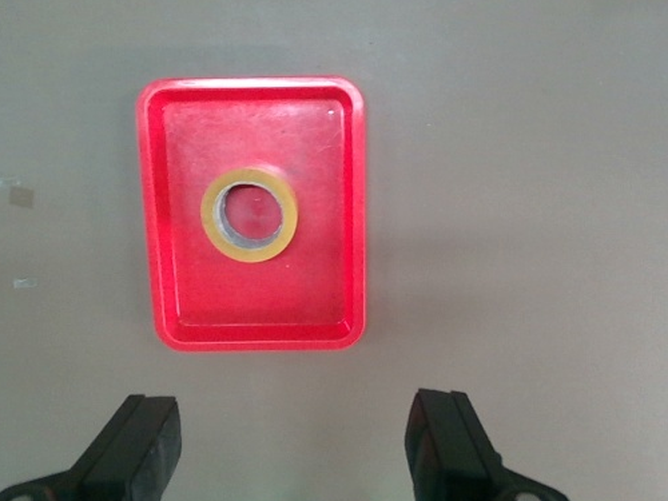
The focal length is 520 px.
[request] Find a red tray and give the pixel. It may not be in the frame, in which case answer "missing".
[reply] (189, 305)
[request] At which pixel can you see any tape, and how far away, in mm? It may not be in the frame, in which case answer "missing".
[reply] (249, 251), 613 mm
